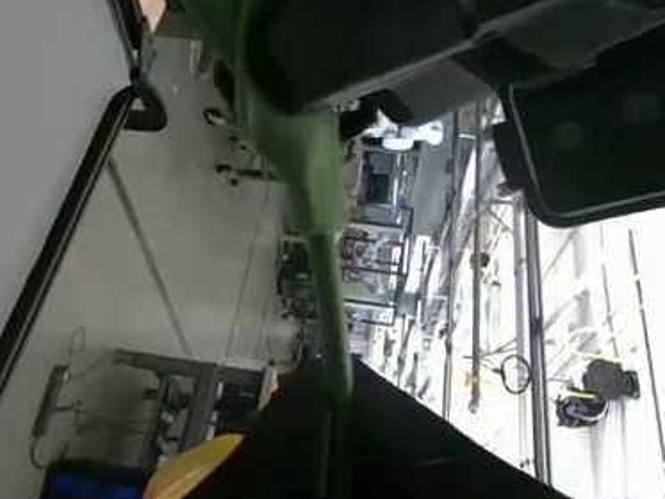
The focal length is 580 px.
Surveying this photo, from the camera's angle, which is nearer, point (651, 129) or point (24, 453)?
point (651, 129)

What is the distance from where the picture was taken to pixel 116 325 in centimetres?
280.0

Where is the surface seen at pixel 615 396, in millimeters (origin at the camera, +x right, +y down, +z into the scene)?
(2023, 1066, 4302)

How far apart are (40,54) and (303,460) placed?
58.1 cm

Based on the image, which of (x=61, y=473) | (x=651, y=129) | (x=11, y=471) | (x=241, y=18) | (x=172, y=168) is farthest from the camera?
(x=172, y=168)

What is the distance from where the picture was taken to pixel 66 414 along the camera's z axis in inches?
93.22

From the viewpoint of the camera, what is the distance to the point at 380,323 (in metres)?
5.254

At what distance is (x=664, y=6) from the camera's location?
109mm

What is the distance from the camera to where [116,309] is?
109.43 inches

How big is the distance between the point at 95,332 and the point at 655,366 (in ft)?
11.756

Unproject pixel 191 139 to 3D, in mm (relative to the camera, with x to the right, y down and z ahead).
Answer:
(-883, -679, 3548)

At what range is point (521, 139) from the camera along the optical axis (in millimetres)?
172

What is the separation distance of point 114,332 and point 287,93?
2.944 meters

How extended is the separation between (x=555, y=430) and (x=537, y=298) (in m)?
1.040

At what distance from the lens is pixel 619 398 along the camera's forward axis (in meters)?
4.292

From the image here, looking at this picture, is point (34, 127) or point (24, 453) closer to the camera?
point (34, 127)

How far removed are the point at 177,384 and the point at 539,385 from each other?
3003 mm

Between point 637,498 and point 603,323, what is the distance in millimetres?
1227

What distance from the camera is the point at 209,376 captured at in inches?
104.63

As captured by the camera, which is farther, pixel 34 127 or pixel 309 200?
pixel 34 127

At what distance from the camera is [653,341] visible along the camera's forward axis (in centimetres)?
408.7

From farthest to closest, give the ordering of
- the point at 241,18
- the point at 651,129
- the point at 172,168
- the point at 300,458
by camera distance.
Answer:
the point at 172,168
the point at 651,129
the point at 241,18
the point at 300,458

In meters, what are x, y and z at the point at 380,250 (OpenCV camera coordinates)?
(0.412, 0.015, 5.250)
